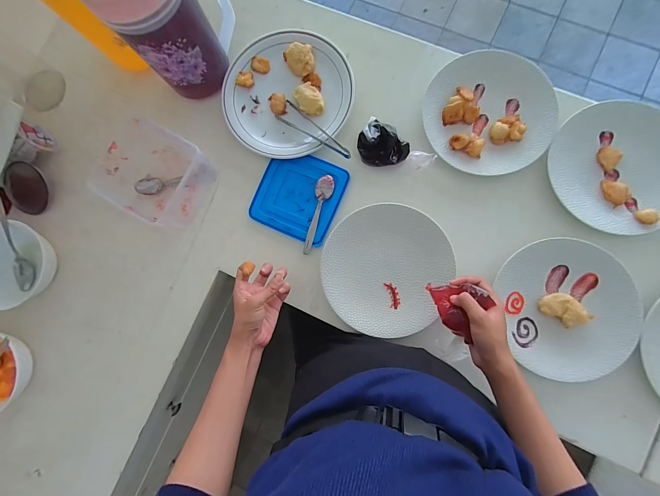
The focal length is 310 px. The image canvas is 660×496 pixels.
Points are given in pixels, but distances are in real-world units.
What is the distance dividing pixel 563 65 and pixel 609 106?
1.04 m

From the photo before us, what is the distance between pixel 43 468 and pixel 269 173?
0.61 metres

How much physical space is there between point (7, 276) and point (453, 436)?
0.71m

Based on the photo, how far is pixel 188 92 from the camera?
527 mm

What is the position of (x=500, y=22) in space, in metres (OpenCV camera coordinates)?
(0.702, -0.925, 1.289)

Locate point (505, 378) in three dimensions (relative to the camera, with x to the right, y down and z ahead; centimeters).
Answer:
(20.5, 15.2, 36.6)

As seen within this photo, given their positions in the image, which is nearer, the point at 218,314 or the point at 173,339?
the point at 173,339

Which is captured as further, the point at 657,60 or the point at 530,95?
the point at 657,60

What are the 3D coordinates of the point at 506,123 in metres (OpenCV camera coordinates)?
(0.274, -0.192, 0.485)

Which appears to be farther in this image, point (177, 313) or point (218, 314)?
point (218, 314)

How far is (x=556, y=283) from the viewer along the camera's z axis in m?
0.47

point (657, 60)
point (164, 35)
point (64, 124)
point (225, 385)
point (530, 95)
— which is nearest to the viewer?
point (225, 385)

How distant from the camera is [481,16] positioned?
1.29m

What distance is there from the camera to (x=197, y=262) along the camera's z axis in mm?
527

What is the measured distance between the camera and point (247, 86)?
540 mm

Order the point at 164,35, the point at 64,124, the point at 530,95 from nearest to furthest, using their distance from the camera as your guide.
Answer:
1. the point at 164,35
2. the point at 530,95
3. the point at 64,124

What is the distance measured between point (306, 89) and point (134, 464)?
0.70 metres

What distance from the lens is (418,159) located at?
1.636 ft

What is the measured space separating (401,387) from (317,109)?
434 mm

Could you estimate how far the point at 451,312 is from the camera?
1.351 feet

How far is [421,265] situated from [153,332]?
0.46 m

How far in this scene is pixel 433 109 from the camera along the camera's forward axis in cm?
49.9

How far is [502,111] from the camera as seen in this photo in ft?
1.67
